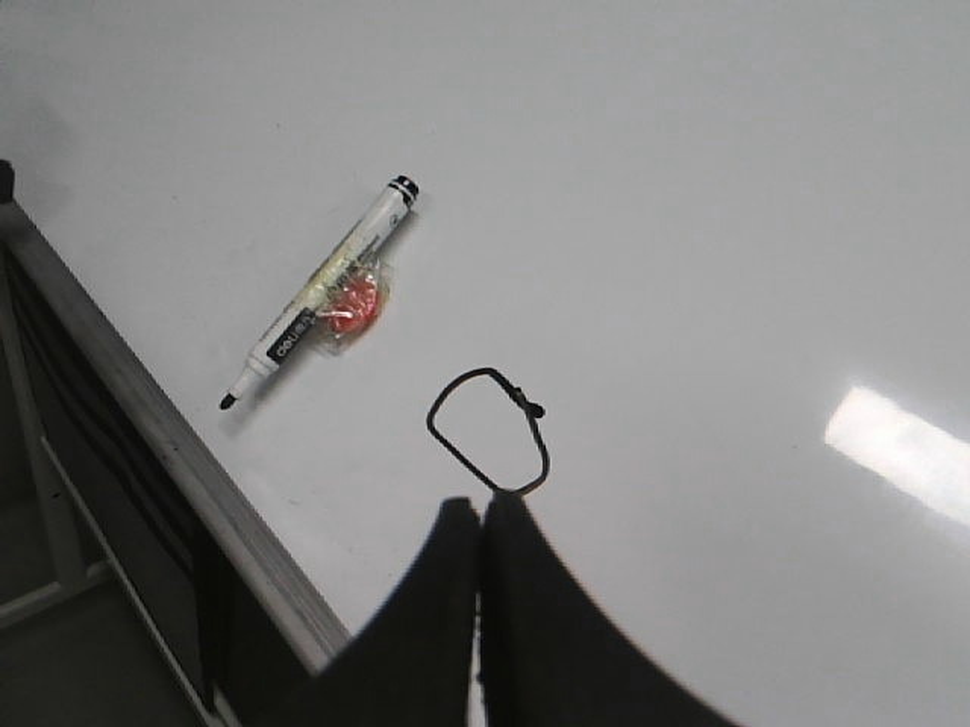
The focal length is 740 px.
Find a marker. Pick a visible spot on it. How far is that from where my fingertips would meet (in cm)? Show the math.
Where the fingertips would meet: pixel (495, 548), depth ≈ 11.7 cm
Marker: pixel (366, 238), depth ≈ 35.6 cm
Ahead = object depth − fingertip depth = 35.6 − 11.7 = 23.9 cm
Right of the fingertips ≈ -6.1 cm
Down from the fingertips ≈ -8.4 cm
Distance = √(ahead² + right² + down²) = √(23.9² + (-6.1)² + (-8.4)²) = 26.1 cm
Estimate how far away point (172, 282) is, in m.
0.41
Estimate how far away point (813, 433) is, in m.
0.28
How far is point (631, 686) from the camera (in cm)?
6.6
